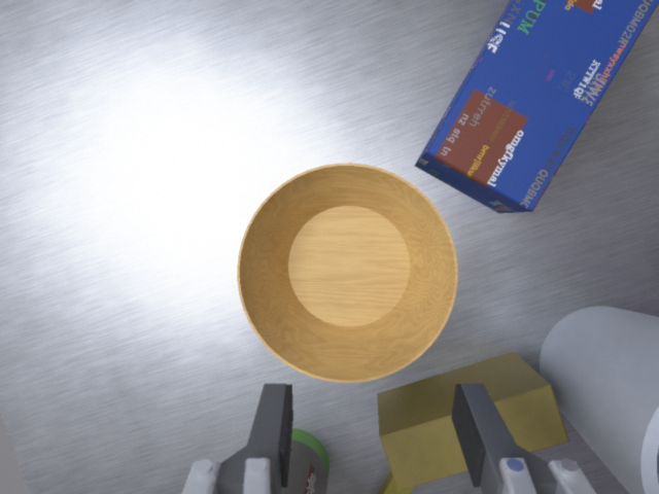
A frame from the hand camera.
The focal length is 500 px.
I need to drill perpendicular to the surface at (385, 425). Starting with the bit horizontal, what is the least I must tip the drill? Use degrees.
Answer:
~0°
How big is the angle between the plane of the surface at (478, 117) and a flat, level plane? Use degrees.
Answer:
~0°
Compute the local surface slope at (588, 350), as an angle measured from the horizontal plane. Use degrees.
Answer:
~87°
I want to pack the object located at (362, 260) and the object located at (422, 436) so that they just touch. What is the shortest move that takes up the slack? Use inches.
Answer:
~0.8in
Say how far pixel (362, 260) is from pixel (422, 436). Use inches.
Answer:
~3.9in
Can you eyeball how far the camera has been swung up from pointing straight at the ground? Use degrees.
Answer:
~5°
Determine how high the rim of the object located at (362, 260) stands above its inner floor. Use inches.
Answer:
~1.5in
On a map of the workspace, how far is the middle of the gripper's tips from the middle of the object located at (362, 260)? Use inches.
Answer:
~1.6in
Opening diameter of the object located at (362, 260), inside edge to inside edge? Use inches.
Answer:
~4.1in
